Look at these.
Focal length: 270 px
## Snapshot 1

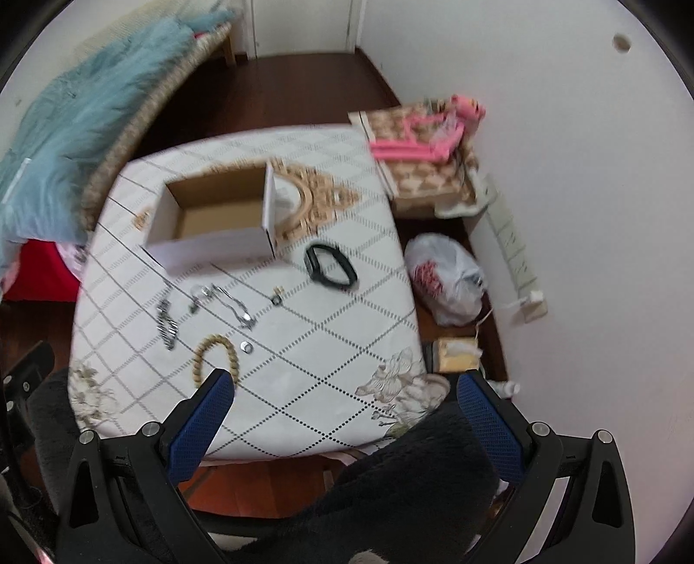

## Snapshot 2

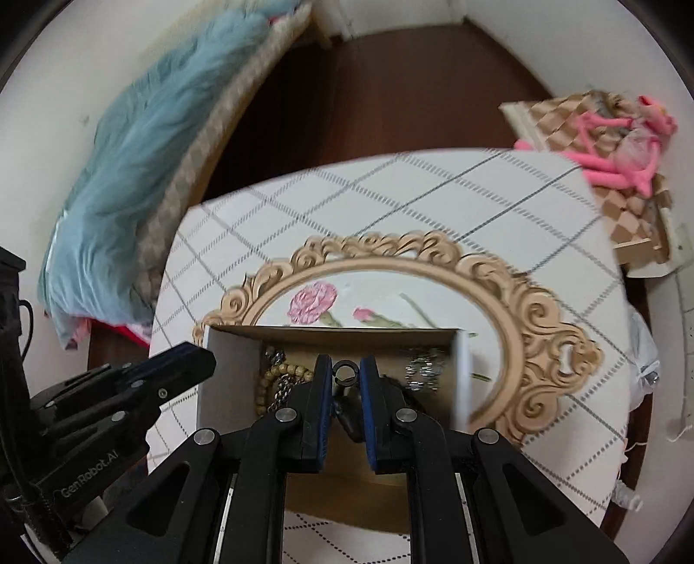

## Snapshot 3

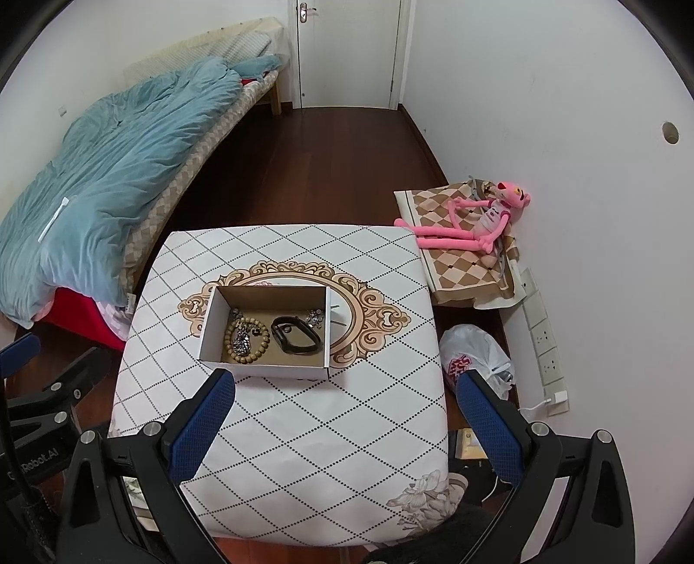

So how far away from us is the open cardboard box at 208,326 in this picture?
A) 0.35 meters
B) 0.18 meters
A) 0.35 meters
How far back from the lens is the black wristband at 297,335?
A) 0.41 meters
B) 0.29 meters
A) 0.41 meters
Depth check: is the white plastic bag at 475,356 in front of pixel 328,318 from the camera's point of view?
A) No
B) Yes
A) No
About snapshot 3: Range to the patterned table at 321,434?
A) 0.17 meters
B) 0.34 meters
B) 0.34 meters
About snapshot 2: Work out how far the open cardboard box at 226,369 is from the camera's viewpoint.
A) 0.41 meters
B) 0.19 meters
B) 0.19 meters
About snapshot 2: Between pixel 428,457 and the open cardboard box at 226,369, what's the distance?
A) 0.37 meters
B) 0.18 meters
B) 0.18 meters
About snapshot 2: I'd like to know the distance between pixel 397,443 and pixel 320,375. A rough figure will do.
0.04 meters
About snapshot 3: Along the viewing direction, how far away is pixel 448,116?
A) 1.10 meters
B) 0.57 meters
A) 1.10 meters
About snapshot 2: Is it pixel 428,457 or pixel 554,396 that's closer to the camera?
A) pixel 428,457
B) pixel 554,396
A) pixel 428,457
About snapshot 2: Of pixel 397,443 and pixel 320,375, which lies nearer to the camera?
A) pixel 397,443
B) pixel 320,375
A) pixel 397,443
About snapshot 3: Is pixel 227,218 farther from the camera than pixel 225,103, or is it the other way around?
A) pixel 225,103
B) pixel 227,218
B) pixel 227,218
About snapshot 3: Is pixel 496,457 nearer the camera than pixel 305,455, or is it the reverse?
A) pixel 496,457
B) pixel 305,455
A) pixel 496,457
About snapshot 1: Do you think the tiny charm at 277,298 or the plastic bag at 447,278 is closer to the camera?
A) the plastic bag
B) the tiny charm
B) the tiny charm
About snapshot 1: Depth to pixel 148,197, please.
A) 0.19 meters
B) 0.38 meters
B) 0.38 meters
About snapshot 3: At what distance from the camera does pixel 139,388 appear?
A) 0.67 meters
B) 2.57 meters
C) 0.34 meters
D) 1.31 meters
C) 0.34 meters
